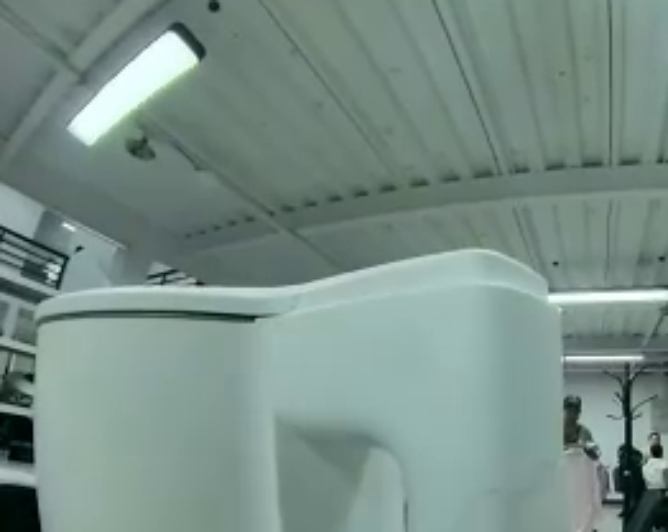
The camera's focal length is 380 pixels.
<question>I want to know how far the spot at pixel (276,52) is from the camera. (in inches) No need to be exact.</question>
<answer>86 in</answer>
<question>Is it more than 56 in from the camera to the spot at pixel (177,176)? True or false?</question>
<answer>true</answer>
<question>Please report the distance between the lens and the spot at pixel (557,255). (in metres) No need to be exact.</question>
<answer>3.24 m</answer>
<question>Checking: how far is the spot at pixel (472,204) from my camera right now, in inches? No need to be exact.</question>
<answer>102 in</answer>
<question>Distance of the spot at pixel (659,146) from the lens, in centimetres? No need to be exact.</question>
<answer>179 cm</answer>
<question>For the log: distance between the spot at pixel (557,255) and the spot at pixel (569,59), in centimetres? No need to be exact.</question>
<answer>209 cm</answer>
